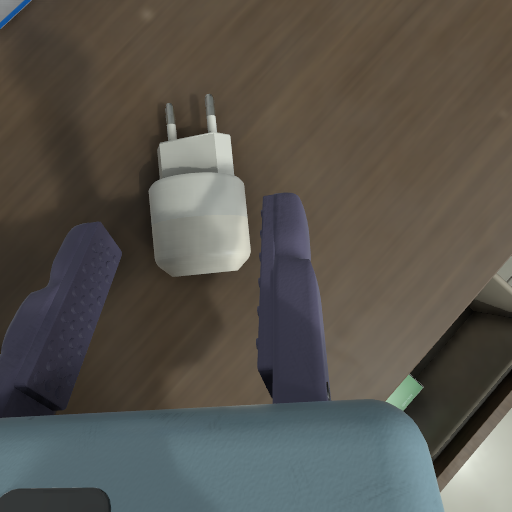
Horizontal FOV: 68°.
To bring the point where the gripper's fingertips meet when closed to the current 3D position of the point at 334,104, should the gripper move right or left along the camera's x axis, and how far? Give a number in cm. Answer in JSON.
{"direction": "right", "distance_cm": 3.6}

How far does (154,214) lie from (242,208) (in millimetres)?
36

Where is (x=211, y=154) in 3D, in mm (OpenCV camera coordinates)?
(-18, -42, 157)

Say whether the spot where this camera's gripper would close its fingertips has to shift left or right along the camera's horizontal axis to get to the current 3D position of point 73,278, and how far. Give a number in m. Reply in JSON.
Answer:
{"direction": "left", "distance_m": 0.054}

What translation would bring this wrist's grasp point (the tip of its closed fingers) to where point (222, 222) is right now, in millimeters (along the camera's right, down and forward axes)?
(-16, 0, 30)

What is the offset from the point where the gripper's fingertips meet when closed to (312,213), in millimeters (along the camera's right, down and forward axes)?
(25, -8, 69)

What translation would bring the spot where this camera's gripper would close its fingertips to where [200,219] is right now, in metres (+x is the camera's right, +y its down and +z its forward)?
(-0.024, -0.001, 0.027)

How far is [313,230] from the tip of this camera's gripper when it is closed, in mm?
73

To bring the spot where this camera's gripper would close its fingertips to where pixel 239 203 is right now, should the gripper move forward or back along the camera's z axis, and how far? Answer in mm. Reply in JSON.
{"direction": "forward", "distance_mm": 37}

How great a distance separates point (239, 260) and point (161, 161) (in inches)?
2.15

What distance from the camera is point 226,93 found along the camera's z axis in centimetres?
18.9

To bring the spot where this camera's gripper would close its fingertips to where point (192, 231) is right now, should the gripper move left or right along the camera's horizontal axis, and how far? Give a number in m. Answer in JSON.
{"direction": "left", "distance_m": 0.027}

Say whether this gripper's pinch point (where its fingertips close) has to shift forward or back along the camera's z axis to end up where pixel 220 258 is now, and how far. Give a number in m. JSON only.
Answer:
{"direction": "forward", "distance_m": 0.029}

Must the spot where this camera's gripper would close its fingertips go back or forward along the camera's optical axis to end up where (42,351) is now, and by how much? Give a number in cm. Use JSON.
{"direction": "back", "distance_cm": 2.6}

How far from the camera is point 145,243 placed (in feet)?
0.605

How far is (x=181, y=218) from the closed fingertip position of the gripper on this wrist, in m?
0.041

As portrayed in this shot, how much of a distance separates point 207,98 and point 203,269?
2.91 inches

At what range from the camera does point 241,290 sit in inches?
7.29

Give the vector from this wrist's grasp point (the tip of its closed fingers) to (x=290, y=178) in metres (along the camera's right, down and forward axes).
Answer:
(0.014, -0.026, 0.070)

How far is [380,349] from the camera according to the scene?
0.186m
